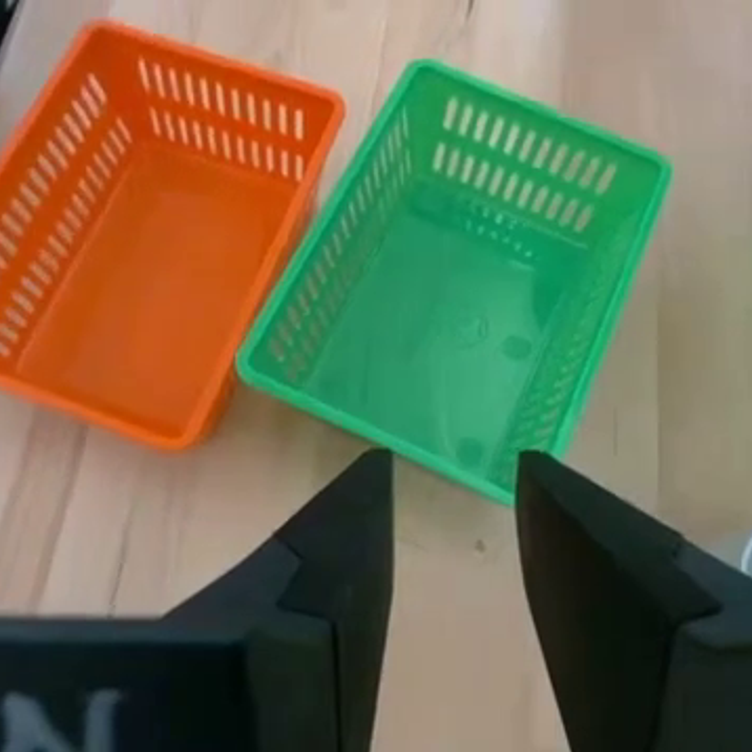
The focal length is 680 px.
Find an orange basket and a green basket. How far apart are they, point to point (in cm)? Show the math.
Orange basket: pixel (87, 297), depth: about 29.3 cm
Green basket: pixel (433, 328), depth: about 29.9 cm
Offset across the image: about 15.1 cm
Depth offset = 29.9 - 29.3 = 0.6 cm
Straight-line distance = sqrt(offset across the image^2 + depth offset^2) = sqrt(15.1^2 + 0.6^2) = 15.1 cm
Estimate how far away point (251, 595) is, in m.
0.062
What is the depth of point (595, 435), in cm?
28.6
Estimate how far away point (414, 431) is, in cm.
28.2
